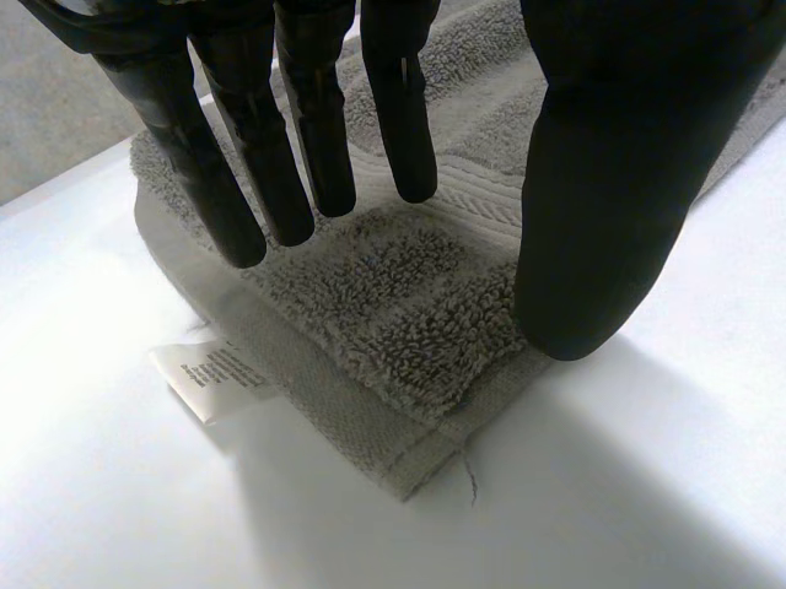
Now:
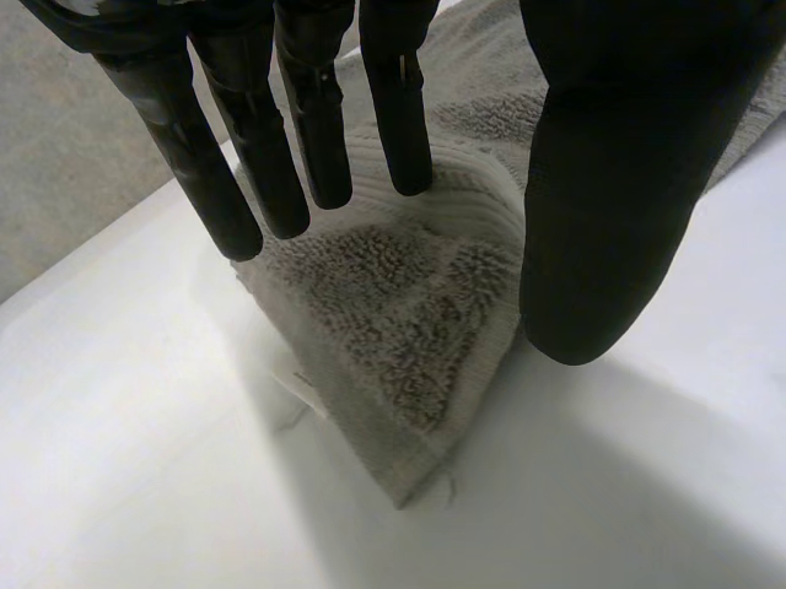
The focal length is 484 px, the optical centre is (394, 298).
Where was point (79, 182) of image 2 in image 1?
[72, 106]
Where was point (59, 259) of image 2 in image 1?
[45, 180]
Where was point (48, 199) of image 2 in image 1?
[39, 119]
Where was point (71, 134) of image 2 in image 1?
[69, 56]
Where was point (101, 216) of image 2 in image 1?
[91, 144]
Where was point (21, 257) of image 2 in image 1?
[7, 172]
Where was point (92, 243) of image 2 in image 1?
[79, 169]
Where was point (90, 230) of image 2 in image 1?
[79, 156]
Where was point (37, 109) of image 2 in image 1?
[36, 26]
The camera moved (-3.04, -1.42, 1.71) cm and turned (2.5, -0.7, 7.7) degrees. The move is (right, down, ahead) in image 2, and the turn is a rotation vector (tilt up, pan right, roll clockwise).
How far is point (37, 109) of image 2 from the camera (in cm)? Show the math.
In image 1: (36, 26)
Lens distortion: small
Corrected for the turn = (36, 26) rotated by (-2.5, 0.7, -7.7) degrees = (22, 103)
Shift in x = 22 - 37 = -15 px
Pixels from centre = 22 - 394 = -372 px
Depth = (focal length · move right - pixels from centre · move ahead) / shift = (484 · (-3.04) - (-372) · 1.71) / (-15) = (-1471.36 - (-636.12)) / (-15) = -835.24 / (-15) = 55.7 cm
